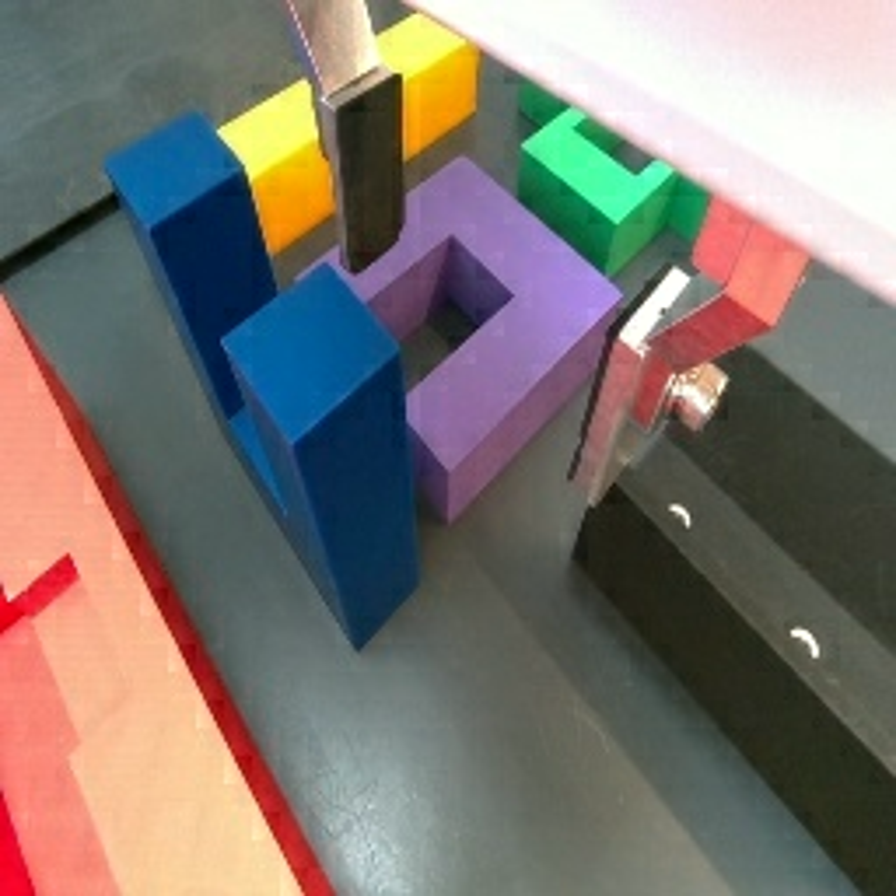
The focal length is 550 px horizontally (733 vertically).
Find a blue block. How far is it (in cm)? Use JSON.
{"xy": [323, 383], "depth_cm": 12.1}
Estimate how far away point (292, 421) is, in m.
0.117
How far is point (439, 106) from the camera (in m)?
0.315
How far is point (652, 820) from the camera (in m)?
0.174
